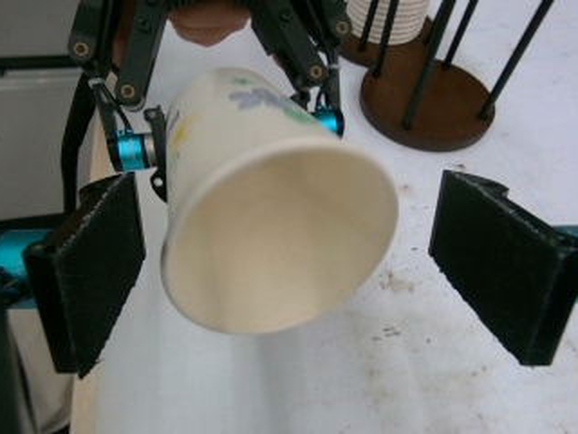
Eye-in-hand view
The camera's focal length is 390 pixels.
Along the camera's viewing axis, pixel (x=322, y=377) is 21.0 centimeters out.
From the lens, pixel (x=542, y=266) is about 7.2 centimeters away.
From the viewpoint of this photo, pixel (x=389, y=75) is 34.1 centimeters away.
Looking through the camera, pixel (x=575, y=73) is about 37.7 centimeters away.
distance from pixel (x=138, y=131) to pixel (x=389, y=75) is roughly 21.4 centimeters
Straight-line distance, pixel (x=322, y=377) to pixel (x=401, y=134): 18.7 centimeters.
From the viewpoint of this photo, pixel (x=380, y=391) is 20.9 centimeters away.
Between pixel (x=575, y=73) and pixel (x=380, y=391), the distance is 35.0 centimeters.
